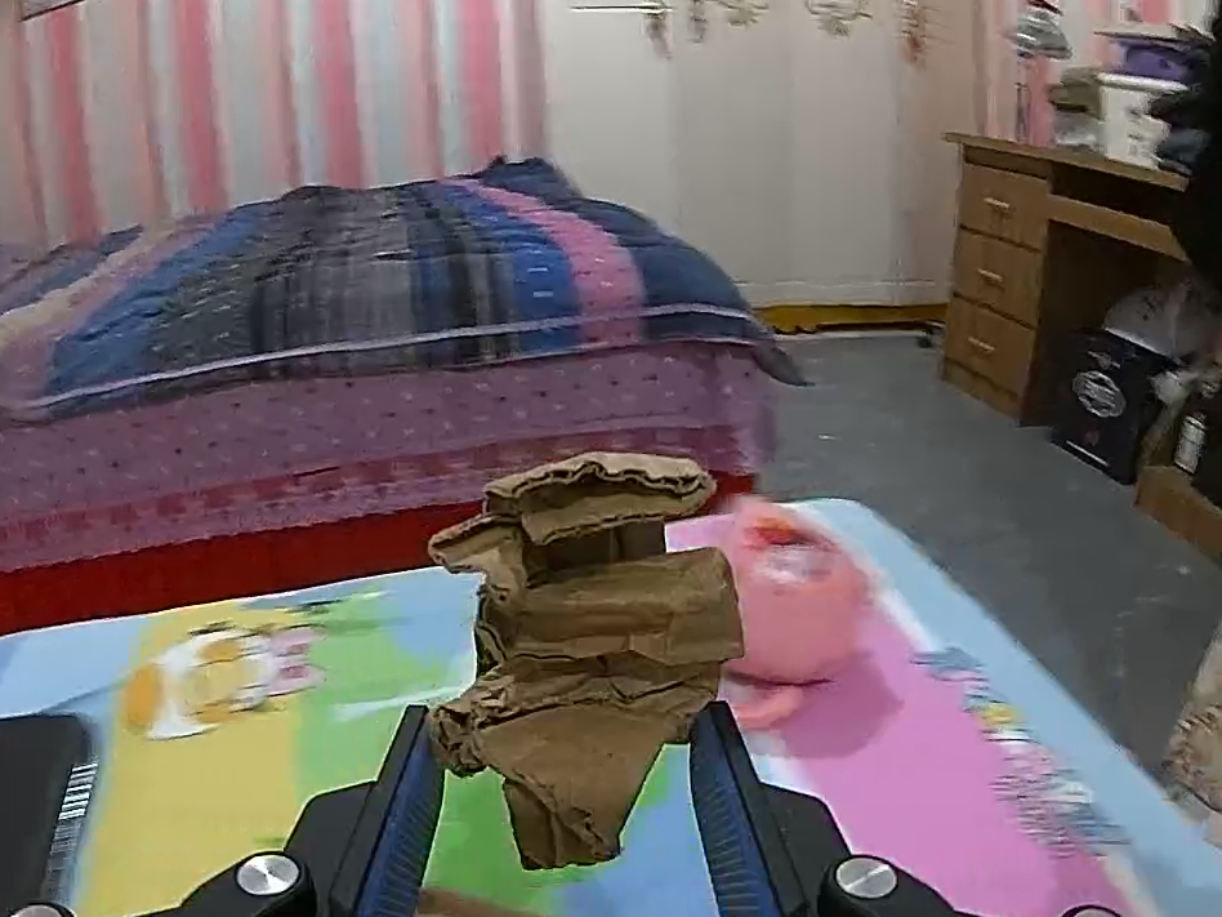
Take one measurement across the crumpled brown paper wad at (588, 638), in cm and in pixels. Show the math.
Actual size ≈ 6.1 cm
Edges: (583, 454), (595, 864)
Size in pixels = √((595 − 583)² + (864 − 454)²) = 410 px
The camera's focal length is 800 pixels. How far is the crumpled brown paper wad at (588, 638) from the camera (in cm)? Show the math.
Depth = focal length × actual size / size in pixels = 800 × 6.1 / 410 = 11.9 cm
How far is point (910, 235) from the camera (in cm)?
246.4
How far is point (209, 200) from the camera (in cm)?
254.7
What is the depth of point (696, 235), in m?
2.363
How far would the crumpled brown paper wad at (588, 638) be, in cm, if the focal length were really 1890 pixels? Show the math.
Depth = focal length × actual size / size in pixels = 1890 × 6.1 / 410 = 28.1 cm
